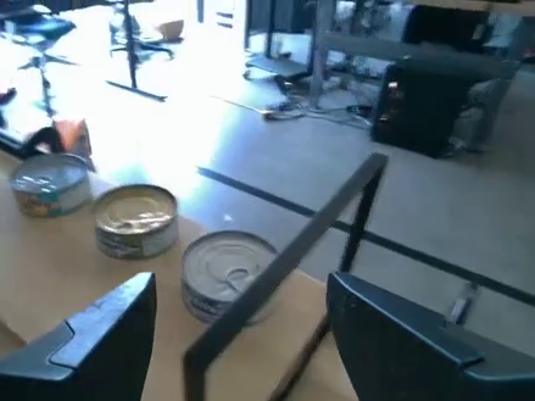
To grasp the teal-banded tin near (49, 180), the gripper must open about 0.077 metres.
